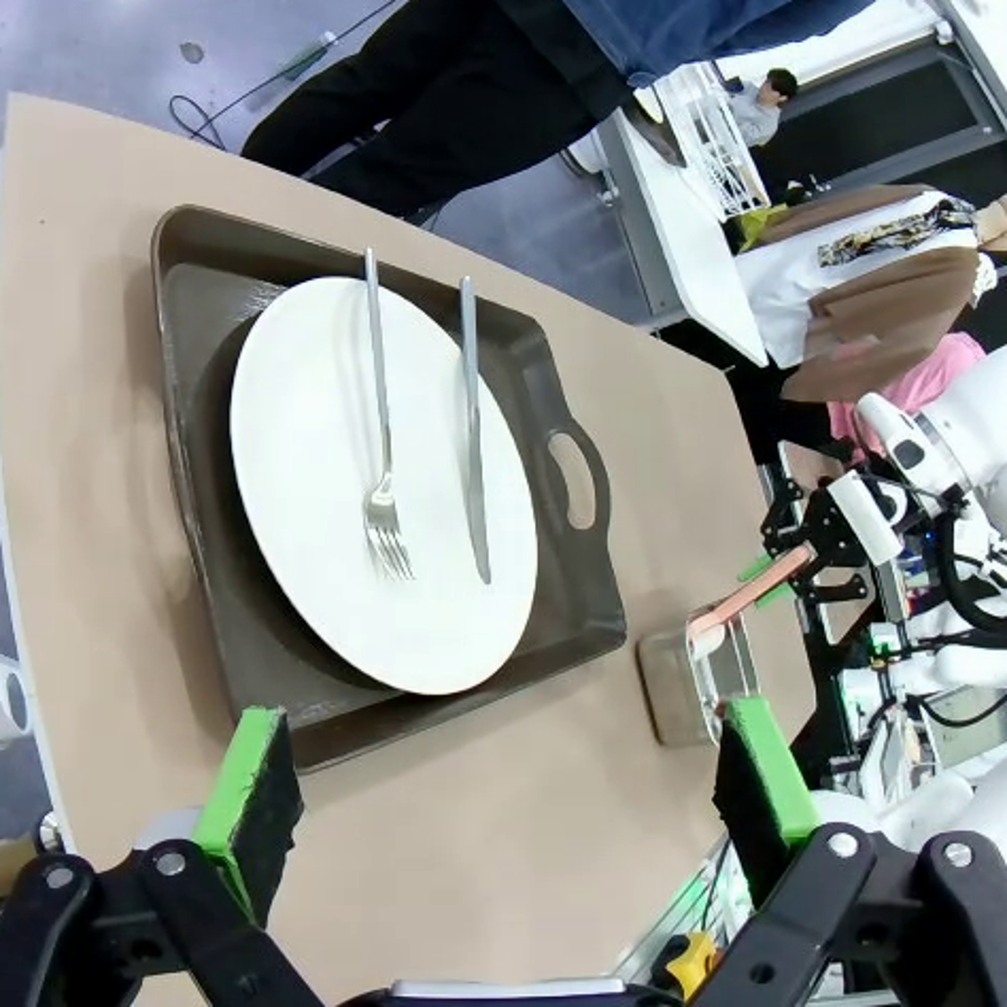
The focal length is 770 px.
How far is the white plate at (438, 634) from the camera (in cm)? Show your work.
True size ≈ 24.7 cm
Opposite edges: (303, 286), (464, 688)
Apparent size = √((464 - 303)² + (688 - 286)²) = 433 px
Distance = focal length · true size / apparent size = 770 · 24.7 / 433 = 43.9 cm
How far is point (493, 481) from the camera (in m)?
0.532
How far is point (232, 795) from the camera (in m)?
0.110
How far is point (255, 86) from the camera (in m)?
1.770
